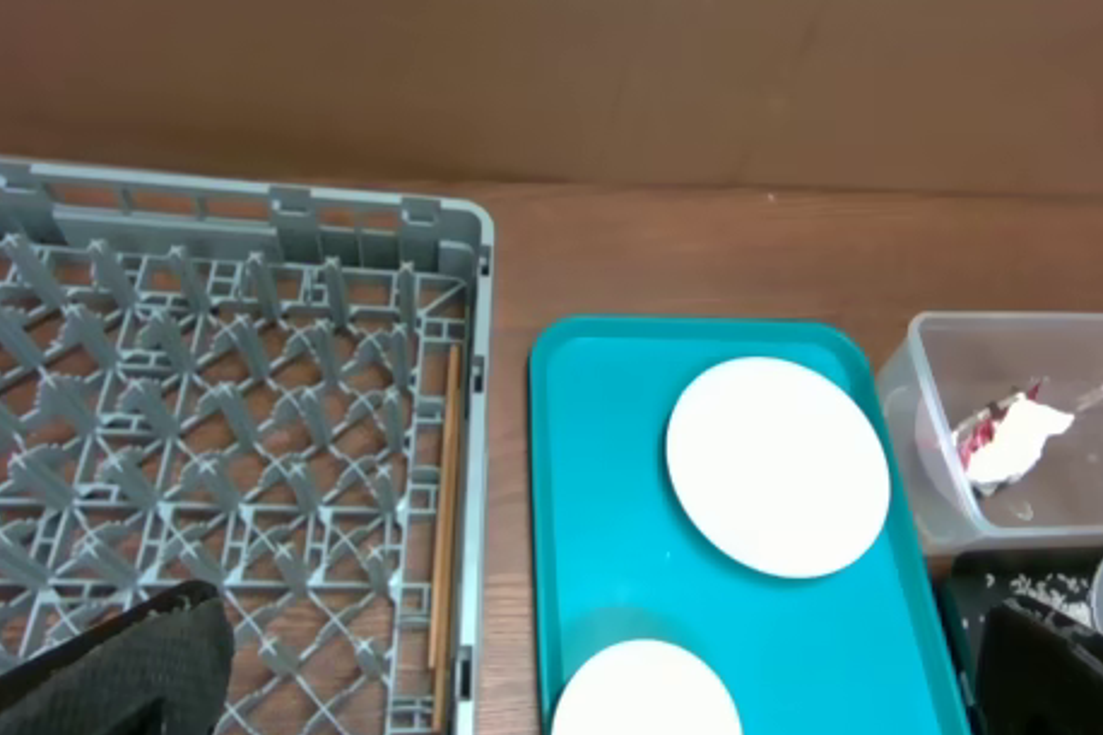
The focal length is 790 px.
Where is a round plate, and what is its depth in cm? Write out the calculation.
Position in the image: (779, 463)
Endpoints: (692, 381), (863, 551)
Size in pixels = √((863 - 692)² + (551 - 381)²) = 241 px
Physical size ≈ 18.6 cm
Depth = focal length × physical size / size in pixels = 790 × 18.6 / 241 = 61.0 cm
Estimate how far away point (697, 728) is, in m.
0.50
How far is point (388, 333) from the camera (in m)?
0.61
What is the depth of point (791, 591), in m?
0.59
